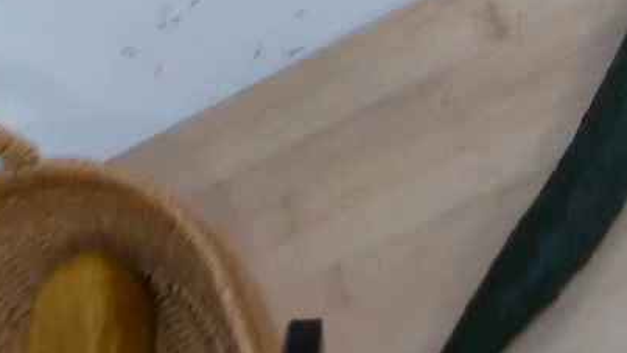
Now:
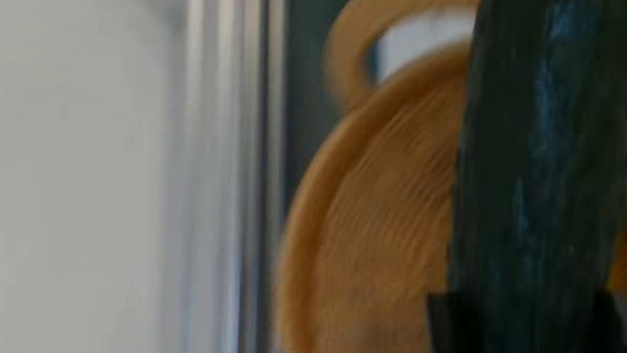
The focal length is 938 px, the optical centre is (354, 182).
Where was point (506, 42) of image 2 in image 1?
moved
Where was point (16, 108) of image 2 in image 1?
out of view
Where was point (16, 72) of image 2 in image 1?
out of view
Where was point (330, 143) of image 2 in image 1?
out of view
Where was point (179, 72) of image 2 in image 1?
out of view
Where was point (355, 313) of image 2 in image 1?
out of view
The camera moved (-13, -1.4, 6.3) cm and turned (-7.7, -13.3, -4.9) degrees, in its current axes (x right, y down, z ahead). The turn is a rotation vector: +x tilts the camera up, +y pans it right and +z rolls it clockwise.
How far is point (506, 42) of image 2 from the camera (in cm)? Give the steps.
Match in image 1: it moved, so can't triangulate
Depth ≈ 16.1 cm
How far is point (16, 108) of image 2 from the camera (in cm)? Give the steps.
Match in image 1: out of view, so can't triangulate
Depth ≈ 58.3 cm
